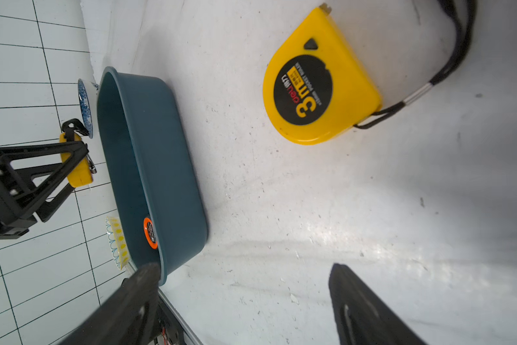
The lateral and vertical move bringing the gripper in line with the dark teal storage box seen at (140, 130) is 11 centimetres to the left and 1 centimetre up.
Along where the gripper points, the separation between its tips and the dark teal storage box is 15 centimetres.
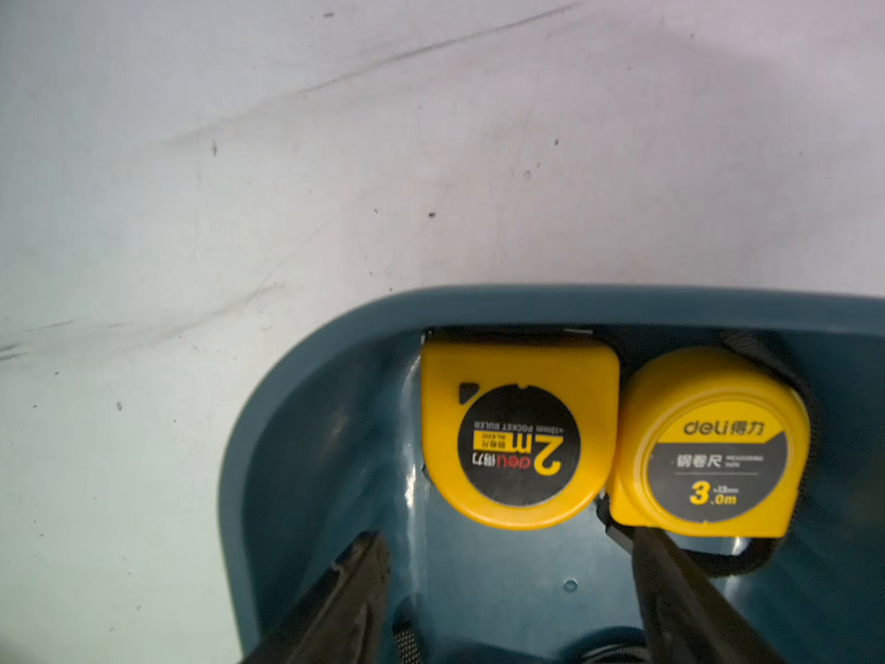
The lateral and vertical move bringing the gripper in line with the small yellow plastic tape measure seen at (715, 425) is 6 centimetres to the right and 2 centimetres up.
Along where the gripper points, the separation between its tips and the small yellow plastic tape measure seen at (715, 425) is 2 centimetres.
